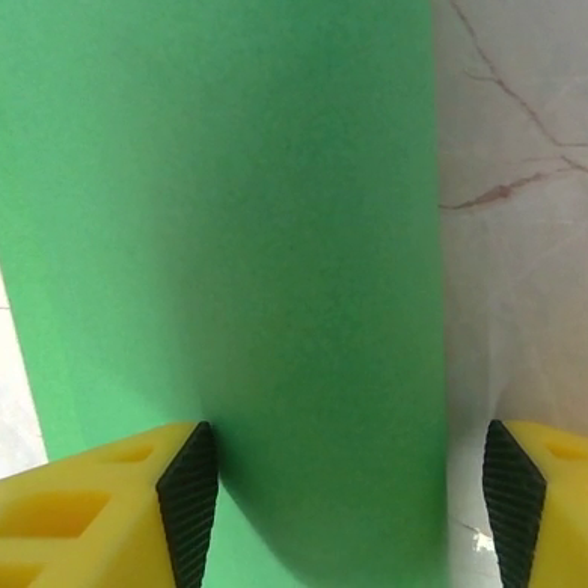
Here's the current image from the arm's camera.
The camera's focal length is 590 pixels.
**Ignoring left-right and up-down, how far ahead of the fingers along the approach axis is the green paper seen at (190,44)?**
2.1 cm

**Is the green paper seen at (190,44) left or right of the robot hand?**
left

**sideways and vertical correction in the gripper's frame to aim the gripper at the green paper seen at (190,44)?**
left 2.3 cm, then up 5.8 cm

